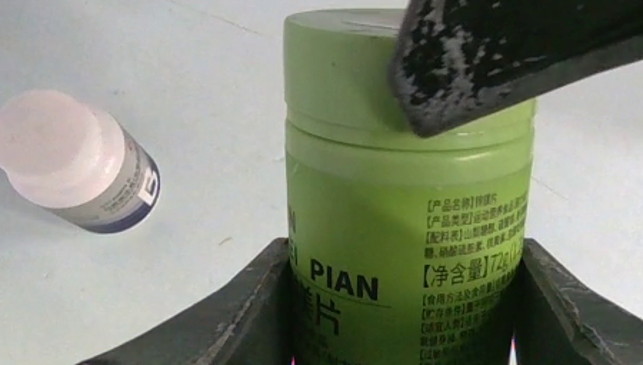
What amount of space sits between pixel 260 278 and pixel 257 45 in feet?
0.898

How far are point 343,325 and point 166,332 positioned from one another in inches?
1.33

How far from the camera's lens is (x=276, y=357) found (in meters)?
0.117

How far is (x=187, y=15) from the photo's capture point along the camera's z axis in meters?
0.380

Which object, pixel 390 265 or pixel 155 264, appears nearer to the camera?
pixel 390 265

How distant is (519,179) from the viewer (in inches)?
4.31

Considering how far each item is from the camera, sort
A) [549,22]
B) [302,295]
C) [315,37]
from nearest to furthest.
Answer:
[549,22]
[315,37]
[302,295]

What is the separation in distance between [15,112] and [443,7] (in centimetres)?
23.3

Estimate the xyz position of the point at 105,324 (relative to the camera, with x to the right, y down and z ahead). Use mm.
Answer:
(-107, 71, 331)

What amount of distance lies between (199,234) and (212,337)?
0.839 feet

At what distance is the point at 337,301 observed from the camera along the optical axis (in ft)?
0.373

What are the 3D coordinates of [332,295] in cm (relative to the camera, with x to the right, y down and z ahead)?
(0.2, 2.1, 11.5)

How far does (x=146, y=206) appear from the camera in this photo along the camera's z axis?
33.4 centimetres

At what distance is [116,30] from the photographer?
378mm

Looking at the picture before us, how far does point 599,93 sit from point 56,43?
32.2 centimetres

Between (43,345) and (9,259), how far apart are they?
0.048 metres

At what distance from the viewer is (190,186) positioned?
350mm

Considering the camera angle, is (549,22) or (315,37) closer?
(549,22)

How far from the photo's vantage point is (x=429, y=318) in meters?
0.109

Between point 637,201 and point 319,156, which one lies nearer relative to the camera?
point 319,156

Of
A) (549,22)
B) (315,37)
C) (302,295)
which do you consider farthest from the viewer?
(302,295)

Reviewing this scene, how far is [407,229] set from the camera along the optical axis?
10.4cm

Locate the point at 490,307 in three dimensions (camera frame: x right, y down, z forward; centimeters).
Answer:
(3.2, 2.4, 11.3)
